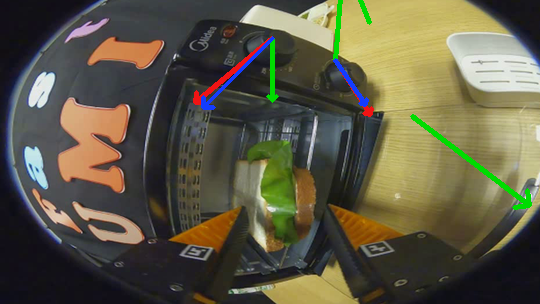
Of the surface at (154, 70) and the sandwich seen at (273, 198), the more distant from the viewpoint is the surface at (154, 70).
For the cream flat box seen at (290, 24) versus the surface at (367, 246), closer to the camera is the surface at (367, 246).
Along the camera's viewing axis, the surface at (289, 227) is 14.3 cm out.
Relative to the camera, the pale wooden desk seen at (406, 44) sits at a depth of 14.0 cm.
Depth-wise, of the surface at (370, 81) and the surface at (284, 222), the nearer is the surface at (284, 222).
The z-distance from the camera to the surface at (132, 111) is 48.9 cm.
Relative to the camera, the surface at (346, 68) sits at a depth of 14.0 cm.
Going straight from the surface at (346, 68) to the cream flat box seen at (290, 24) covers 14.1 cm.
